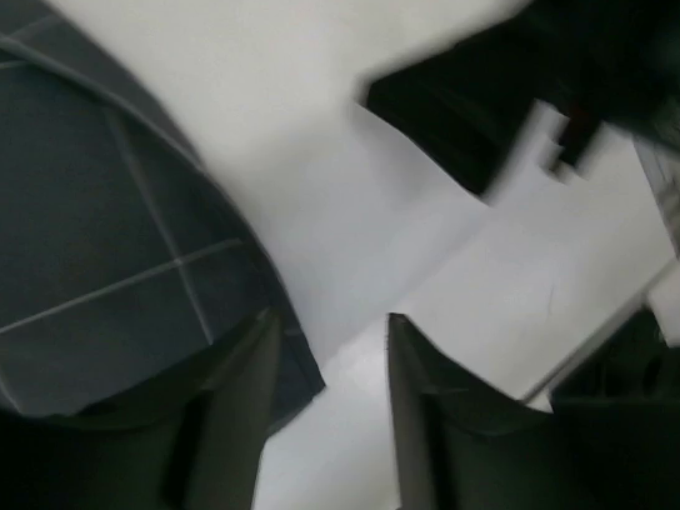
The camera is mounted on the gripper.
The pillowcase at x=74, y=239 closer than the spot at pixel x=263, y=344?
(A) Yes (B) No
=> B
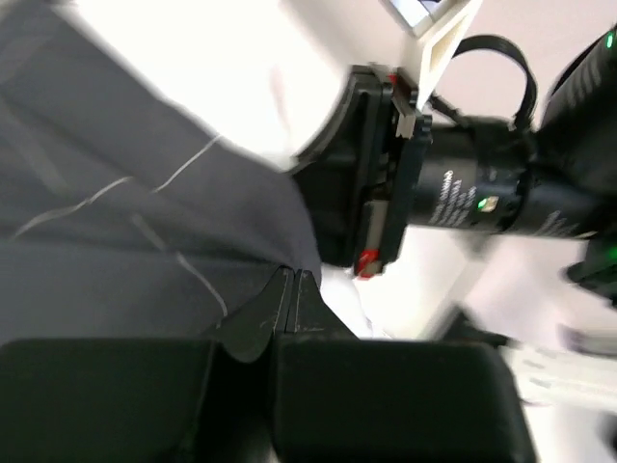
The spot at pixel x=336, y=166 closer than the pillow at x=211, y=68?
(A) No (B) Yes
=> B
